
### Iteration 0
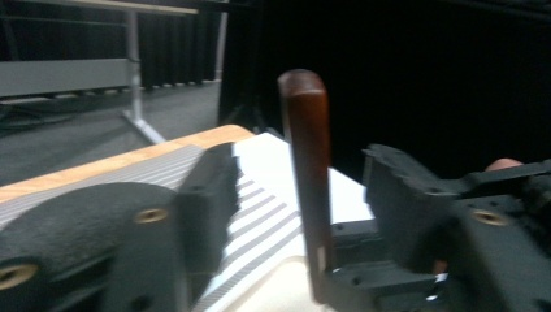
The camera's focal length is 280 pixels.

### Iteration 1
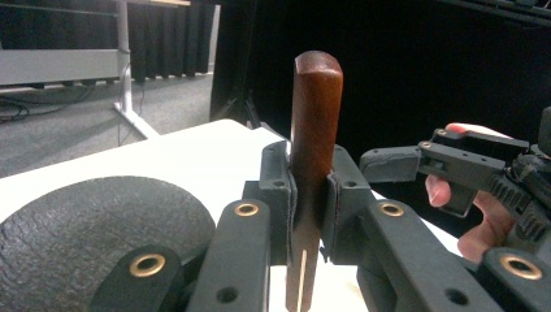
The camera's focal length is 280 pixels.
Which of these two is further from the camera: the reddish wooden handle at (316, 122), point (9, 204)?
Point (9, 204) is farther.
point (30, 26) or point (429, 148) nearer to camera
That's point (429, 148).
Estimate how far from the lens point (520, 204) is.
Depth: 157 mm.
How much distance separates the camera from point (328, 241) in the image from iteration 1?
Maybe 85 mm.
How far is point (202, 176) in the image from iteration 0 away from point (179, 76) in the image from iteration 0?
Somewhere around 2502 mm.
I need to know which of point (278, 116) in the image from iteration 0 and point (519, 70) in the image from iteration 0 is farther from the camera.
I'd go with point (278, 116) in the image from iteration 0.
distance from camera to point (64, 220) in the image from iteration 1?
301 mm from the camera.
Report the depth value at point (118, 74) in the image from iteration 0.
I'd say 1579 mm.
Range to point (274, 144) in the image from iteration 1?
I'd say 111 mm.
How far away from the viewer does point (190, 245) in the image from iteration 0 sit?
72 mm or so.
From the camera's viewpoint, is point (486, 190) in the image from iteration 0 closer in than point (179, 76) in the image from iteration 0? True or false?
true
